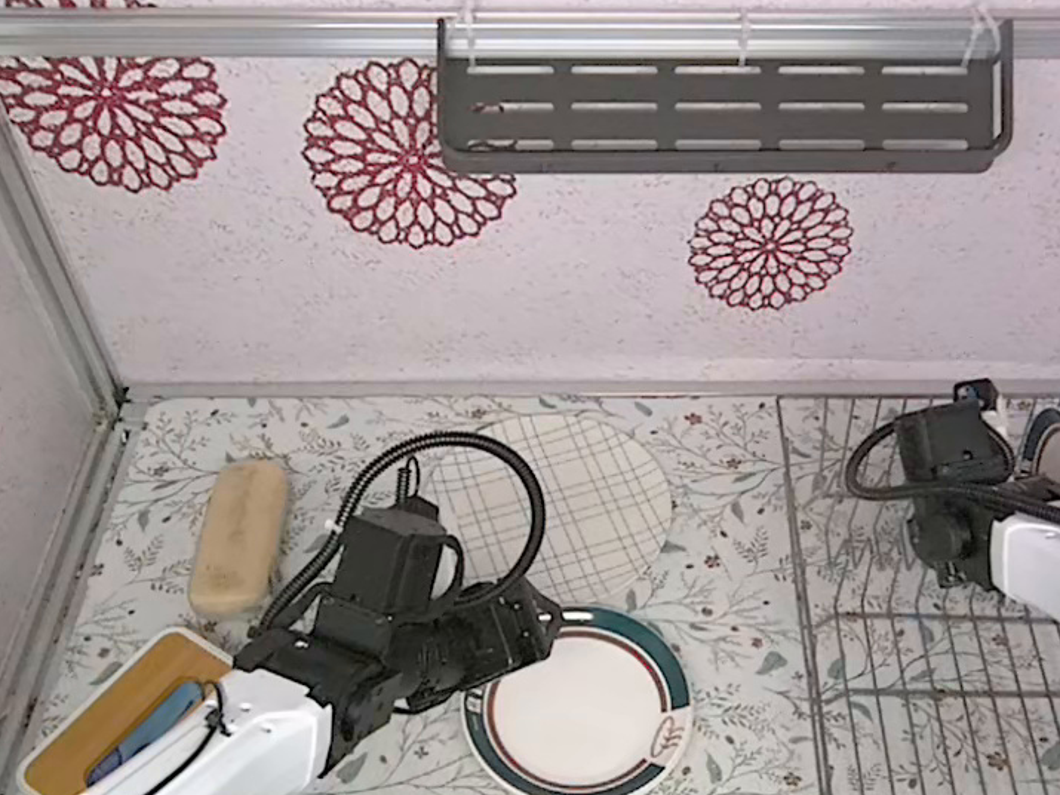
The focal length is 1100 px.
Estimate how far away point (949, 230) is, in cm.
113.7
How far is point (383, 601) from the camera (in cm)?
67.3
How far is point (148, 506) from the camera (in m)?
1.14
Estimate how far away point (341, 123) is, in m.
1.02
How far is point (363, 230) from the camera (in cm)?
111.9
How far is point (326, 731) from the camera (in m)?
0.61
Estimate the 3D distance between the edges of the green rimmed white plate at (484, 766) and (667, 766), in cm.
15.5
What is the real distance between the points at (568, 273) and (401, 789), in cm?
55.3
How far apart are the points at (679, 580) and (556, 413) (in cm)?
25.0
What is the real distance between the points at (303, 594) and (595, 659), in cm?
37.5
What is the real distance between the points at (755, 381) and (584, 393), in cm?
20.2
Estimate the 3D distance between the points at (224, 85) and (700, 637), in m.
0.66
